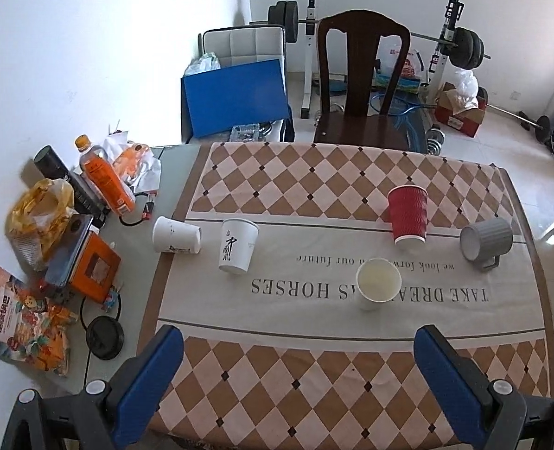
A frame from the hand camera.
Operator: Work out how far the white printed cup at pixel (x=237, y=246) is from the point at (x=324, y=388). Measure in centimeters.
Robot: From the white printed cup at pixel (x=237, y=246) to the point at (x=324, y=388) it is 28.6 cm.
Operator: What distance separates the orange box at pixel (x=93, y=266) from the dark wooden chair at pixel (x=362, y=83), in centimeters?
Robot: The real-world distance between the orange box at pixel (x=93, y=266) and the dark wooden chair at pixel (x=362, y=83) is approximately 128.1 cm.
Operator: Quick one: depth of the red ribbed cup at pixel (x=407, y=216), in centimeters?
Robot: In camera coordinates, the red ribbed cup at pixel (x=407, y=216) has a depth of 50.3 cm.
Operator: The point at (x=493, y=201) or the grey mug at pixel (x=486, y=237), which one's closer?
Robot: From the camera's viewpoint, the closer of the grey mug at pixel (x=486, y=237) and the point at (x=493, y=201) is the grey mug at pixel (x=486, y=237).
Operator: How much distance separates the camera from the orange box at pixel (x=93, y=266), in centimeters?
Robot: In this image, the depth of the orange box at pixel (x=93, y=266) is roughly 48.3 cm.
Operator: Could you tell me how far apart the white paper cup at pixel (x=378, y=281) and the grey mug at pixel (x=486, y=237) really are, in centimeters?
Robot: Measured in 3D, the distance from the white paper cup at pixel (x=378, y=281) to the grey mug at pixel (x=486, y=237) is 26.1 cm.
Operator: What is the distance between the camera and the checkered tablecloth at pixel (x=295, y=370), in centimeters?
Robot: The z-distance from the camera to the checkered tablecloth at pixel (x=295, y=370) is 42.7 cm.
